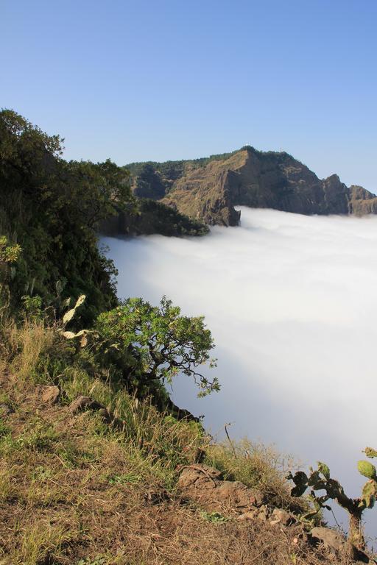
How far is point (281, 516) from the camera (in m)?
4.098
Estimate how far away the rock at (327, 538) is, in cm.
395.1
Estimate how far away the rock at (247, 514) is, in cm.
409.0
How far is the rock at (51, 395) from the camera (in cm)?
553.5
